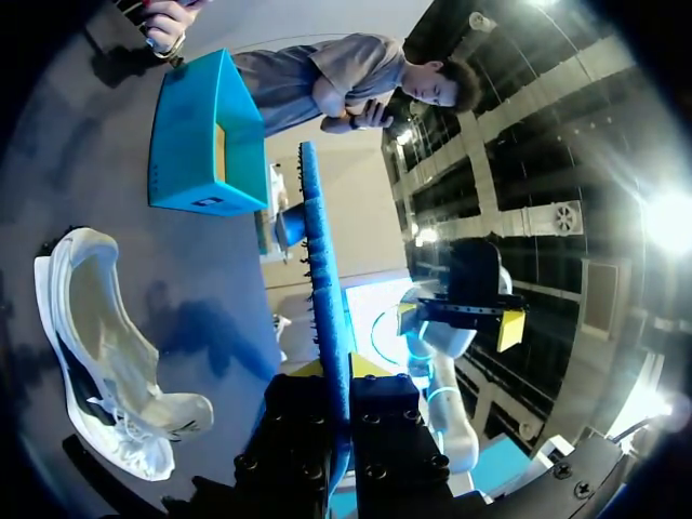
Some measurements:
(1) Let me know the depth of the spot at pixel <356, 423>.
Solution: 0.062 metres
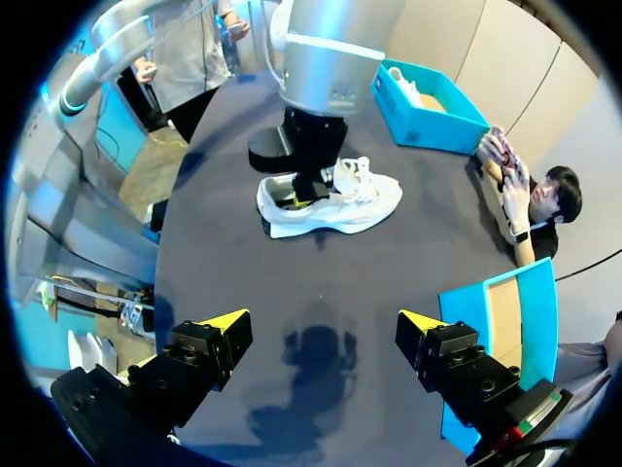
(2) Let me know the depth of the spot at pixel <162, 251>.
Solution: 0.387 metres
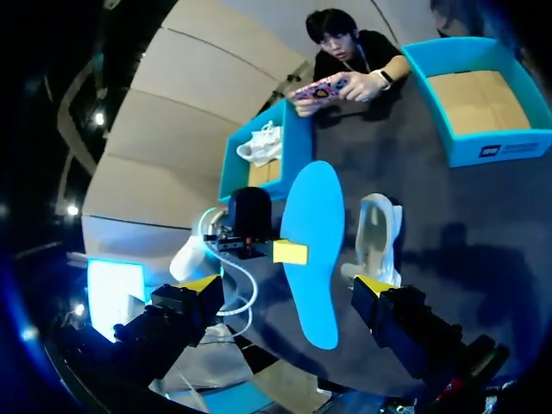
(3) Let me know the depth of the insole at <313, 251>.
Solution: 0.195 metres
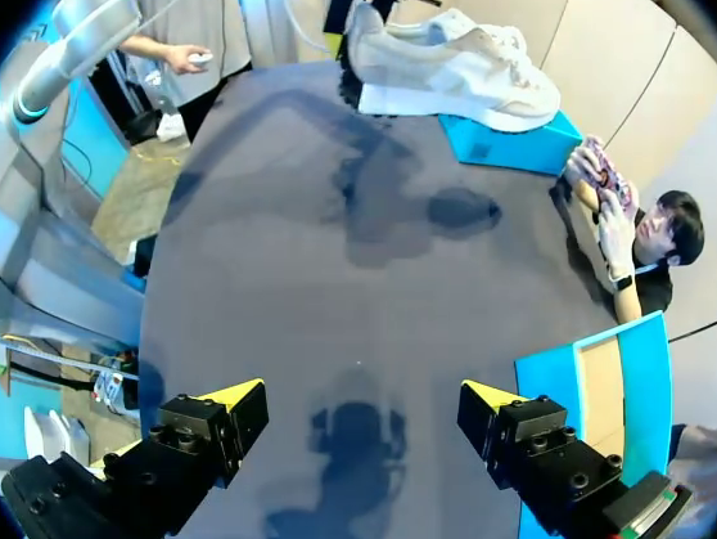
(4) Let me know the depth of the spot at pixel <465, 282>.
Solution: 0.412 metres
